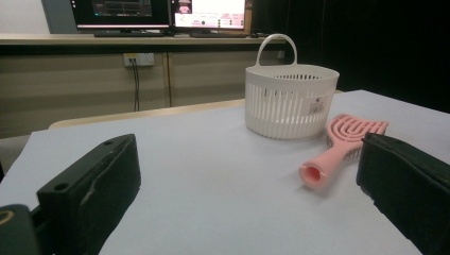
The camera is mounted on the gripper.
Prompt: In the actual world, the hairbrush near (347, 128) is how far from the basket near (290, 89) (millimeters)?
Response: 109 millimeters.

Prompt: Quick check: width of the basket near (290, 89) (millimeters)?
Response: 142 millimeters.

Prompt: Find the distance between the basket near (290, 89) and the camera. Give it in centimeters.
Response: 33 centimeters.

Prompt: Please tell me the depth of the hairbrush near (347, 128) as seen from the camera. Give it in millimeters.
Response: 349 millimeters.

